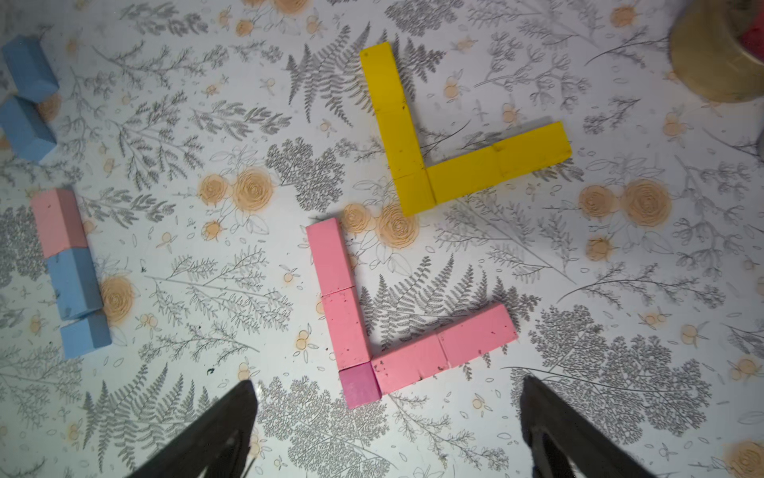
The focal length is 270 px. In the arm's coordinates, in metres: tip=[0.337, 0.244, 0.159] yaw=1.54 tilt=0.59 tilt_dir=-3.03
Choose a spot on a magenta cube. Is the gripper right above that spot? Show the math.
Magenta cube: pixel (358, 386)
Spot straight below the gripper: (403, 322)
Gap right in the image ≈ -0.038 m
Gap up in the image ≈ -0.049 m
Image right, in the arm's axes = (cos(yaw), sin(yaw)) = (cos(1.54), sin(1.54)) = (0.031, 1.000)
Image up, in the arm's axes = (-sin(yaw), cos(yaw)) = (-1.000, 0.031)
Move = gap right × image right + gap up × image up = -0.038 × (0.031, 1.000) + (-0.049) × (-1.000, 0.031) = (0.048, -0.040) m
New position = tip + move = (0.337, 0.244) + (0.048, -0.040) = (0.385, 0.204) m
Length of the move = √(0.048² + (-0.040)²) = 0.062 m
Lined up (within 0.02 m)? 0.062 ≥ 0.02, so no
